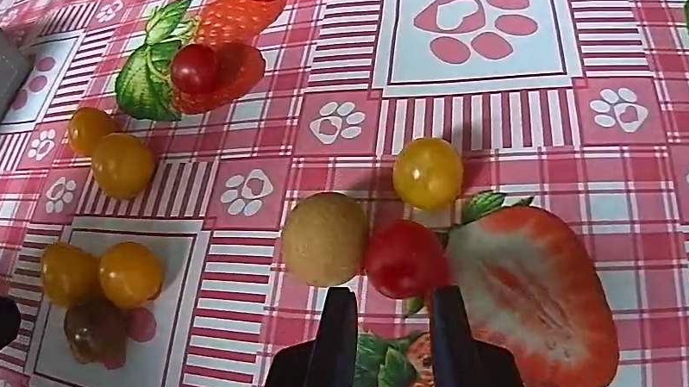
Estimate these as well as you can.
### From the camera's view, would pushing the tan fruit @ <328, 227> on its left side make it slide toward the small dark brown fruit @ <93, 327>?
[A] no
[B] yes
A

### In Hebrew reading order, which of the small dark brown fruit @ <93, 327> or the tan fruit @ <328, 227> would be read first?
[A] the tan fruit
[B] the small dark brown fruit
A

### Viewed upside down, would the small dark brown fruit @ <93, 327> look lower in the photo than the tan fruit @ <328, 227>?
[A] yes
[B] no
B

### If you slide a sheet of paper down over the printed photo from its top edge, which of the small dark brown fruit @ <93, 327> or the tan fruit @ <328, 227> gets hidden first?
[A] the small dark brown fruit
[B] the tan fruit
B

